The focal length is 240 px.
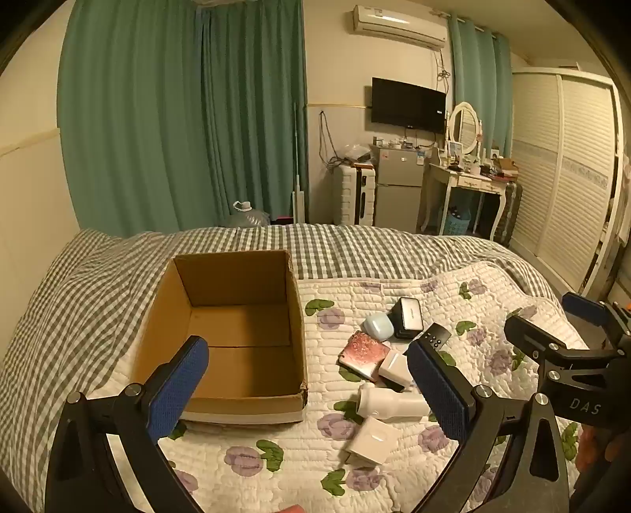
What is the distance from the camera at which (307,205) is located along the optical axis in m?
2.164

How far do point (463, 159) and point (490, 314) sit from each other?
1.868 m

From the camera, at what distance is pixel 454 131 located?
1.587 m

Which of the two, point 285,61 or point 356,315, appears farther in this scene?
point 285,61

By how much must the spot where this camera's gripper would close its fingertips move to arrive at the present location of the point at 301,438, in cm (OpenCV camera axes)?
(-0.4, 16.0, 10.4)

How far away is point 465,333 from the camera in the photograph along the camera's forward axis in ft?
1.176

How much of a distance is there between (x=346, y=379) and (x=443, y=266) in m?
0.349

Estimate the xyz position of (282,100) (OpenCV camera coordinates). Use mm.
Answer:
(-177, -1377, 1619)

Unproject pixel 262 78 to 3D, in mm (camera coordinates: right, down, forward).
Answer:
(-337, -1521, 1474)

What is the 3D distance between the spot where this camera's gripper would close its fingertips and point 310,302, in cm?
28.3

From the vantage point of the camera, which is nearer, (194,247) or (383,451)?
(383,451)

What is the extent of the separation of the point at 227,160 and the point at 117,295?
6.019ft

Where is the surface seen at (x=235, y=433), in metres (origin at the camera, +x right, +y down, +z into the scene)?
(-0.083, 0.193, 0.235)

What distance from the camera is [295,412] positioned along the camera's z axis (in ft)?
0.701

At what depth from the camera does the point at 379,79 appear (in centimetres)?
143.1

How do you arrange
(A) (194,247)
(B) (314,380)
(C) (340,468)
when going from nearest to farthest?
(C) (340,468) < (B) (314,380) < (A) (194,247)

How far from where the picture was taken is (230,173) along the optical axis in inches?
77.82

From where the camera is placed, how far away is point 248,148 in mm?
1854

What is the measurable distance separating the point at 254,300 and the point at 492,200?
7.833ft

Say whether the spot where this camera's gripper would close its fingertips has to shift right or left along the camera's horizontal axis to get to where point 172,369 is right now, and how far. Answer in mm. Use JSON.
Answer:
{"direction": "left", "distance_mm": 48}

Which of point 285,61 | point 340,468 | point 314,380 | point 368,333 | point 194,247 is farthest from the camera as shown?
point 285,61

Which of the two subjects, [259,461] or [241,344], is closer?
[259,461]

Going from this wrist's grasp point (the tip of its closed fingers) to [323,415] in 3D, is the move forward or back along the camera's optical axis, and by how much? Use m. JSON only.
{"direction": "forward", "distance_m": 0.132}

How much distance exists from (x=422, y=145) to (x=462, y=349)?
6.539ft

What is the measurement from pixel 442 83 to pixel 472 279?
208.8 centimetres

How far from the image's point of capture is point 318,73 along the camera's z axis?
1.502 meters

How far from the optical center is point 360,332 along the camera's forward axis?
372 mm
